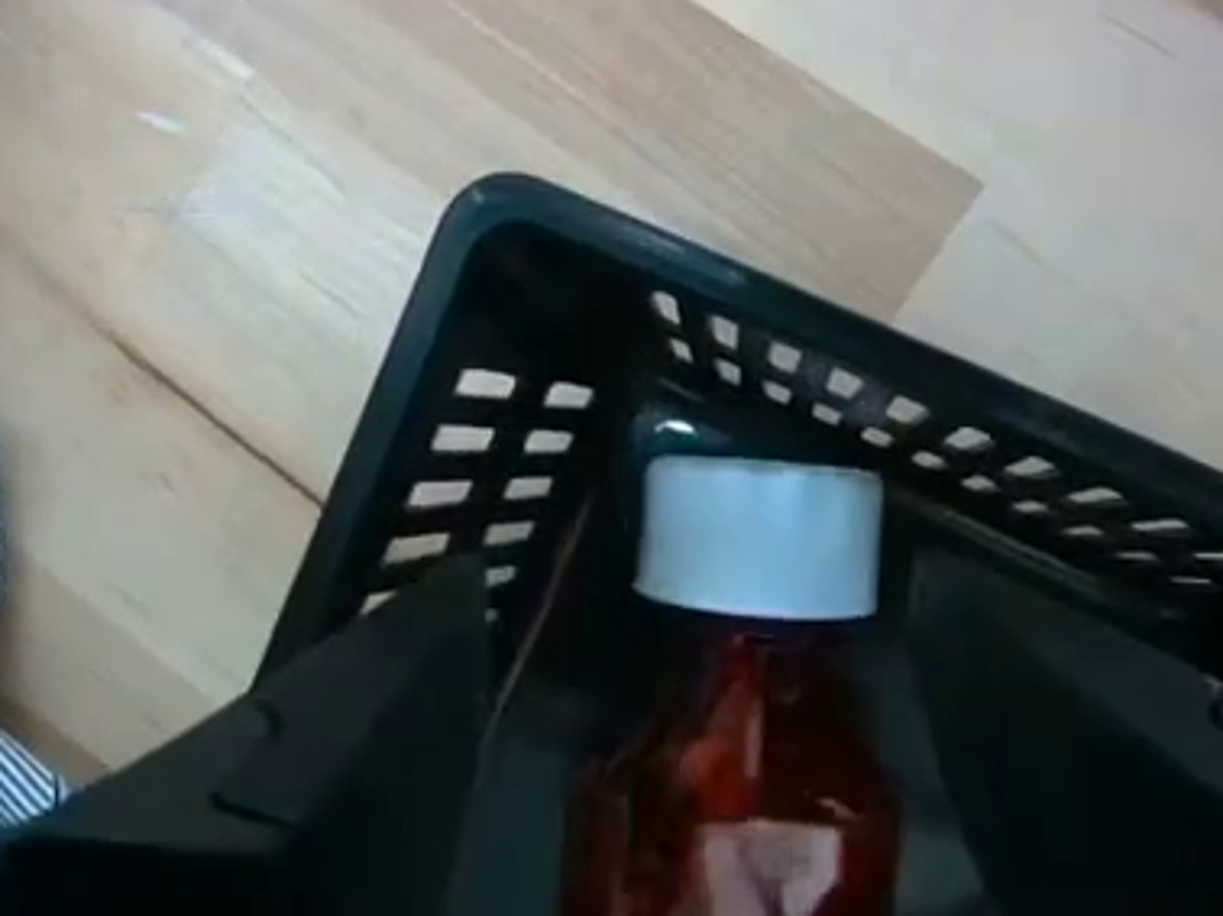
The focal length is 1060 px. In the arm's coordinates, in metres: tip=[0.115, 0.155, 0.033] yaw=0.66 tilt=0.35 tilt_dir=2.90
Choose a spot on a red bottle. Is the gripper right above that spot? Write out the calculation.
Red bottle: pixel (732, 733)
Where the gripper would land: (742, 584)
Gap right in the image: about 0.001 m
Gap up in the image: about -0.016 m
Image right, in the arm's axes = (cos(yaw), sin(yaw)) = (cos(0.66), sin(0.66)) = (0.790, 0.613)
Image up, in the arm's axes = (-sin(yaw), cos(yaw)) = (-0.613, 0.790)
Move = gap right * image right + gap up * image up = 0.001 * (0.790, 0.613) + (-0.016) * (-0.613, 0.790) = (0.011, -0.012) m
Goal = tip + move = (0.115, 0.155) + (0.011, -0.012) = (0.126, 0.143) m
Distance to move = sqrt(0.011^2 + (-0.012)^2) = 0.016 m
Lined up (within 0.02 m)? 0.016 < 0.02, so yes
